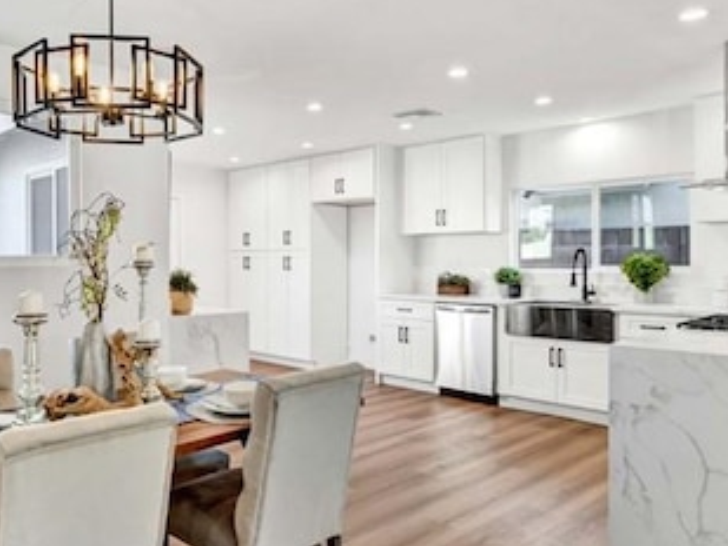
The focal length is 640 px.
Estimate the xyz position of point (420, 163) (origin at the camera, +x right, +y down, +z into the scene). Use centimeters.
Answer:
(50, -109, 649)

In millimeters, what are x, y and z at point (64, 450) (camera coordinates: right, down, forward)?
(-661, 391, 1309)

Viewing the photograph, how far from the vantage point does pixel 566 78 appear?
14.1 ft

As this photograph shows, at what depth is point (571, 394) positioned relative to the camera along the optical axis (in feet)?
17.6

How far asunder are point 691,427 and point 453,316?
3.23m

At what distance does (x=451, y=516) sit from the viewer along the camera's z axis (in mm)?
3360

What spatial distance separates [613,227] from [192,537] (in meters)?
4.73

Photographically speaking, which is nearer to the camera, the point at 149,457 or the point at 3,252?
the point at 149,457

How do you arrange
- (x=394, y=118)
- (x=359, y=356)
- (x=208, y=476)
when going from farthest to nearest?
(x=359, y=356) → (x=394, y=118) → (x=208, y=476)

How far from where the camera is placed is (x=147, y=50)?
1819 millimetres

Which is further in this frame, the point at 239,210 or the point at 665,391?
the point at 239,210

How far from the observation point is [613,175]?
18.5 ft

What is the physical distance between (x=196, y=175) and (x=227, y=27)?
184 inches

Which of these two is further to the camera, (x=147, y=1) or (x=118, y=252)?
(x=118, y=252)

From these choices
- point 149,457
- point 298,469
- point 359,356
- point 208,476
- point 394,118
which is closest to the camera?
point 149,457

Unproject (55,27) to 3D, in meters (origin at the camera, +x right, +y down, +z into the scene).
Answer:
(-1.55, -1.23, 2.93)

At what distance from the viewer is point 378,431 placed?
16.0 ft

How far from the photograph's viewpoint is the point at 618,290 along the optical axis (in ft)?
18.8

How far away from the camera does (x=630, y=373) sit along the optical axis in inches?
117

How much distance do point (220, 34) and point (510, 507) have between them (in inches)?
114

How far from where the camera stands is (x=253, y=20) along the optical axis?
2.99 metres

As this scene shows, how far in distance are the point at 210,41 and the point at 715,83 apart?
10.9ft

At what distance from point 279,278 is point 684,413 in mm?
5045
